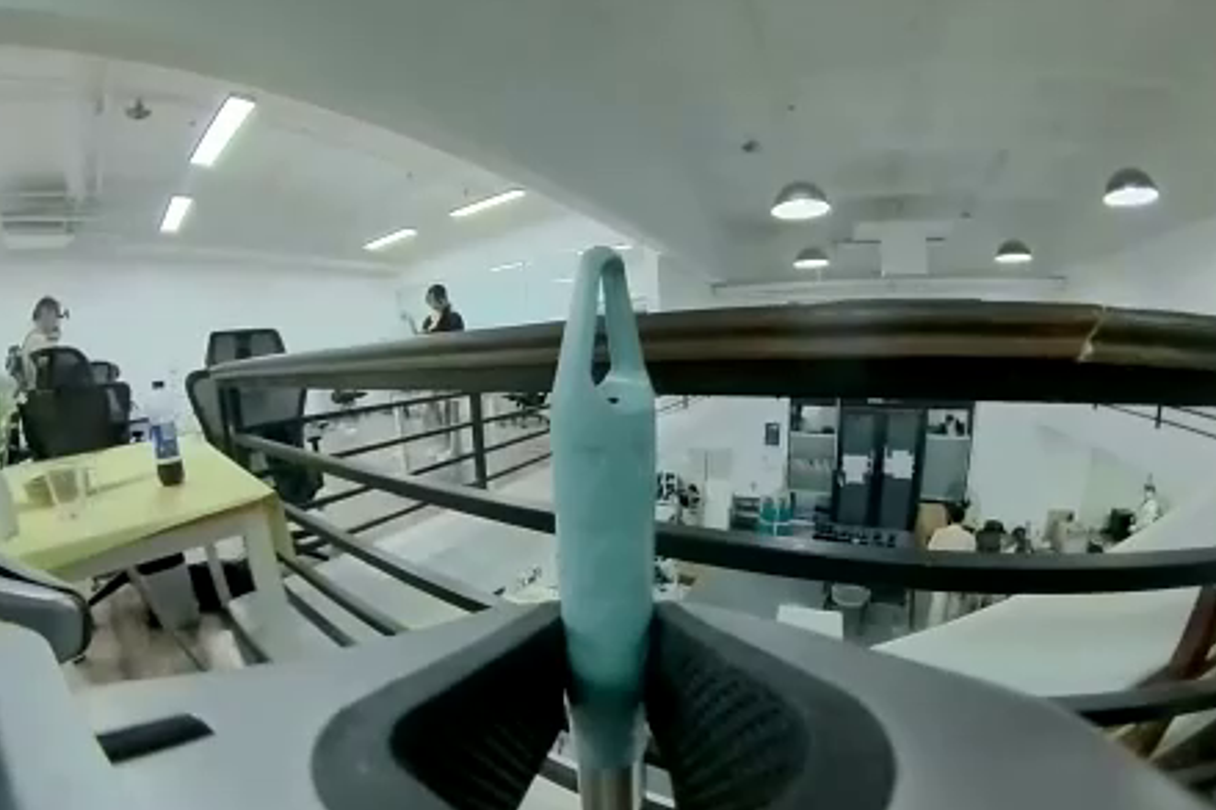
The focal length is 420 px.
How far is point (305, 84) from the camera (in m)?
1.268
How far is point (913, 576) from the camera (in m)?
0.314
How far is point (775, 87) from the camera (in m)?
2.867
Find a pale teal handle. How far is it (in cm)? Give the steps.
Location: (603, 427)
Endpoints: (556, 508), (653, 508)
Span in pixels = 653 - 556 = 97 px
Physical span ≈ 2.1 cm
Depth = focal length * physical span / span in pixels = 420 * 2.1 / 97 = 9.1 cm
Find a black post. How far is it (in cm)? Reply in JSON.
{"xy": [479, 465], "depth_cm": 236.7}
